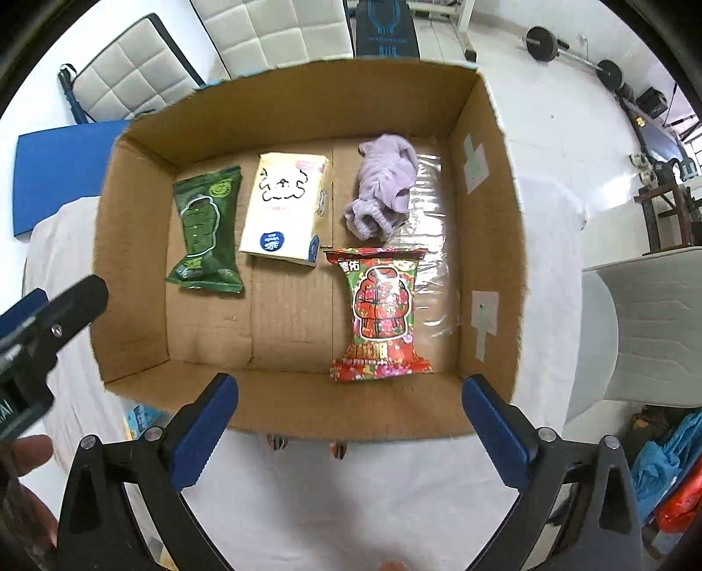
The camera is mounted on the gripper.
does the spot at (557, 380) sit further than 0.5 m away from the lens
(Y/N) N.
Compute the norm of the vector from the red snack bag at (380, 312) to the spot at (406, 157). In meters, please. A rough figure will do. Around 0.13 m.
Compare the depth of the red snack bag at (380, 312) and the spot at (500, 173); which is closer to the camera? The spot at (500, 173).
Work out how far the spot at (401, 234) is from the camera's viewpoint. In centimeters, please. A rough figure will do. Around 23 cm.
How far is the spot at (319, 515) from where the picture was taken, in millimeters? Around 241 mm.
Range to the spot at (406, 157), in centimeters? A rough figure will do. Around 19 cm.
